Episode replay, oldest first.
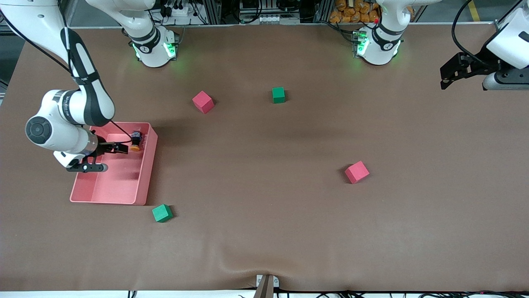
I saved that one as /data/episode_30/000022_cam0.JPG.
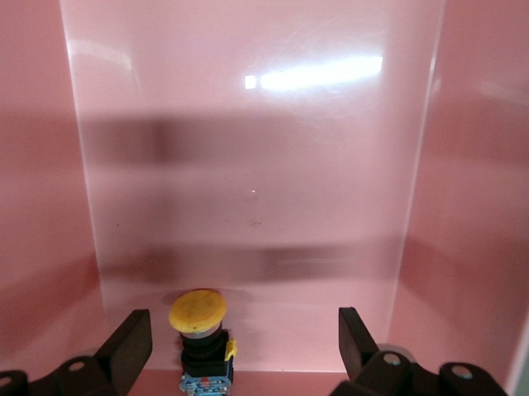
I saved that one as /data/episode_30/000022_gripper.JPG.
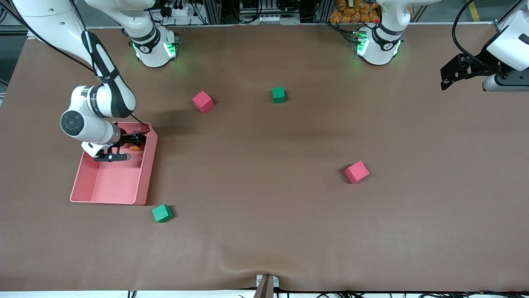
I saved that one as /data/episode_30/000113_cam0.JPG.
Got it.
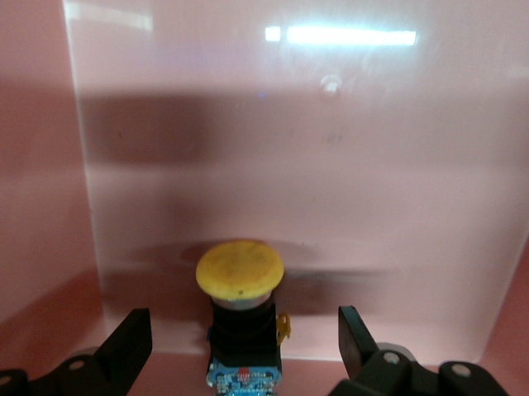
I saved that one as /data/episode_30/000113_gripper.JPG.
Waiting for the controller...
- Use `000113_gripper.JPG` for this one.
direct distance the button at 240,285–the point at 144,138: 79 millimetres
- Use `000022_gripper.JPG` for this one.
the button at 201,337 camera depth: 210 millimetres
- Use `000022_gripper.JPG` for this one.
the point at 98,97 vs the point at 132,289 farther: the point at 132,289
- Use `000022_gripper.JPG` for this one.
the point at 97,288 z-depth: 232 millimetres
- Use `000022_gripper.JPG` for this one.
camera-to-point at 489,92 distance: 149 millimetres
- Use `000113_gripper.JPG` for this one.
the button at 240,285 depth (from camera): 132 millimetres
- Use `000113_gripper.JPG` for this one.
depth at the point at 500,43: 131 millimetres
